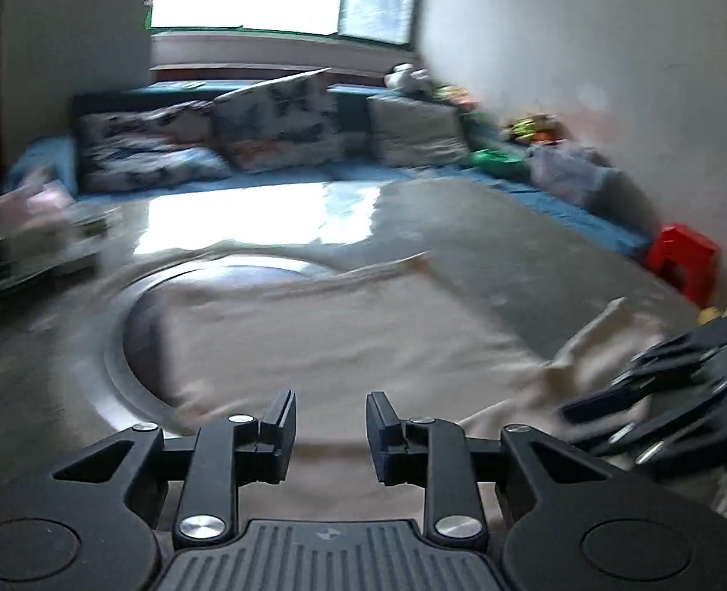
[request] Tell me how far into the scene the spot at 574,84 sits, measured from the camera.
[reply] 207.4 cm
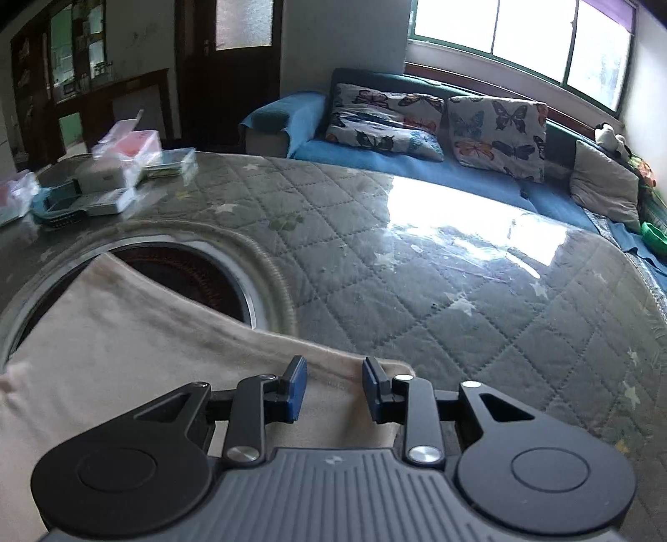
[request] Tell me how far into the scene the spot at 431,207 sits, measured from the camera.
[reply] 34.1 cm
